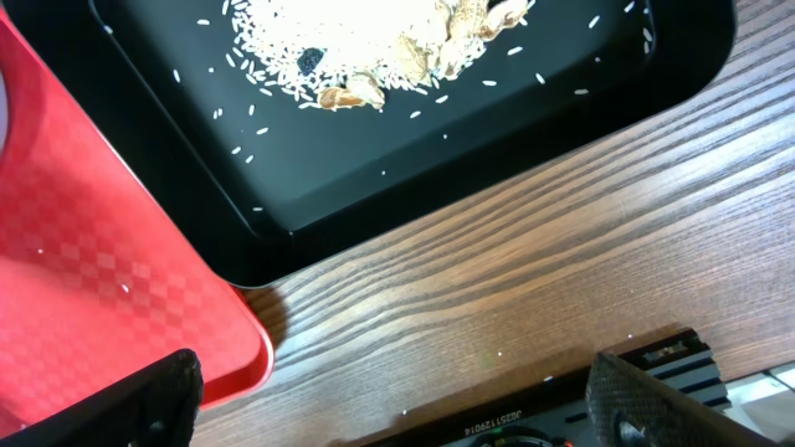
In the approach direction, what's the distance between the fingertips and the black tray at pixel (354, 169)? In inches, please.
approximately 6.0 in

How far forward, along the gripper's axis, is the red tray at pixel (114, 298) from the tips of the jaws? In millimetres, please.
approximately 167 mm

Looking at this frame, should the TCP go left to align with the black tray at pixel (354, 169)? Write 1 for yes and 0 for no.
1

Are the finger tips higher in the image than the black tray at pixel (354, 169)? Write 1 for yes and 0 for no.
0

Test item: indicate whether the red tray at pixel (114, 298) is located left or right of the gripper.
left

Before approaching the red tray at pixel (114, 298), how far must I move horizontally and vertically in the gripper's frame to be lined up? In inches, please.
left by 8.0 in; down by 3.9 in

